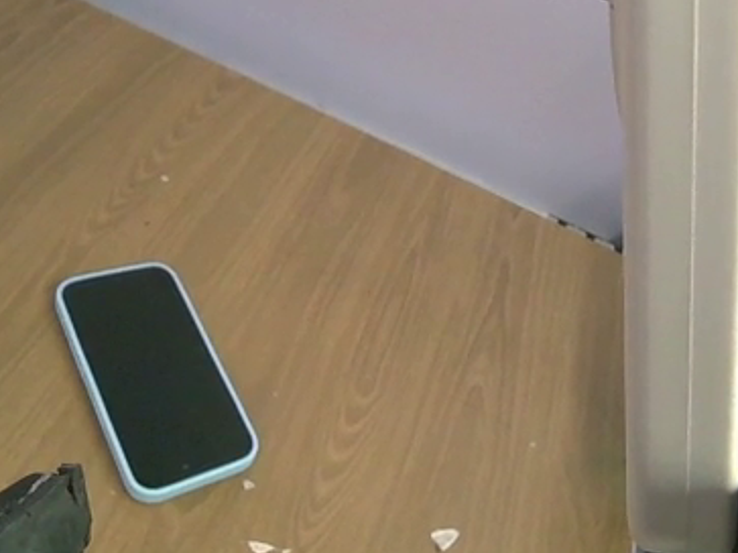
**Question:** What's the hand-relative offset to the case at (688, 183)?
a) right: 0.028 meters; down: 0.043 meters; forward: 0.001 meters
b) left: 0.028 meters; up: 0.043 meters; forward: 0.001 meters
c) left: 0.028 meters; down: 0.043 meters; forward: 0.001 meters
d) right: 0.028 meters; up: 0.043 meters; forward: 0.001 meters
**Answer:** d

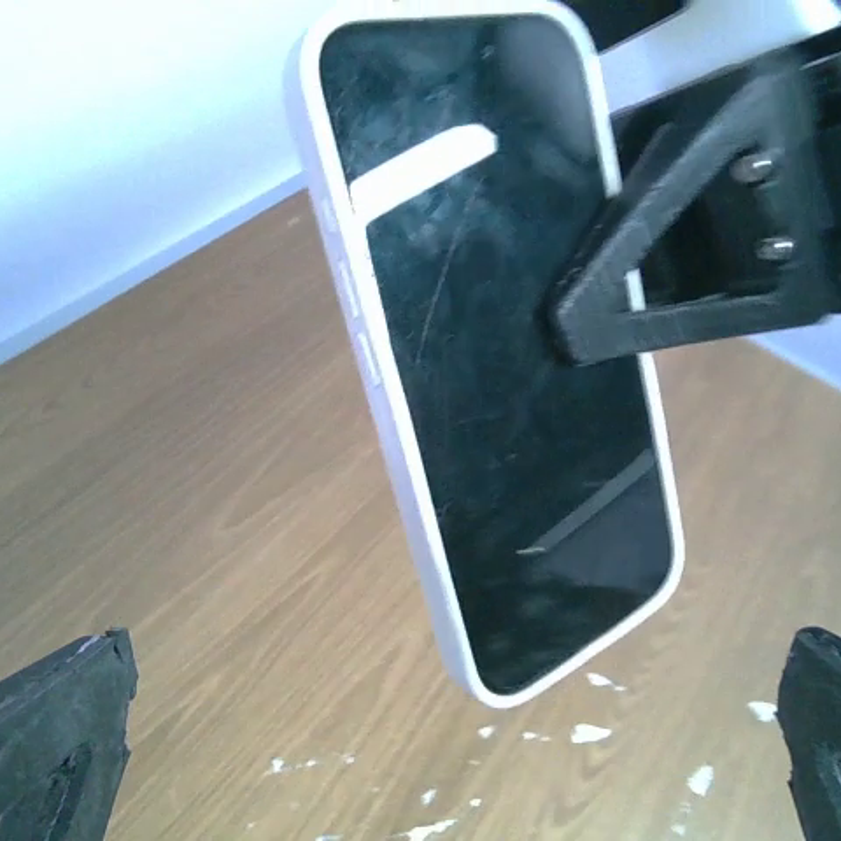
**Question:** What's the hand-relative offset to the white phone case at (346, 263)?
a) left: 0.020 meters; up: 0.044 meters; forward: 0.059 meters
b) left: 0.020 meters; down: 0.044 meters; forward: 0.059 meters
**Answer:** a

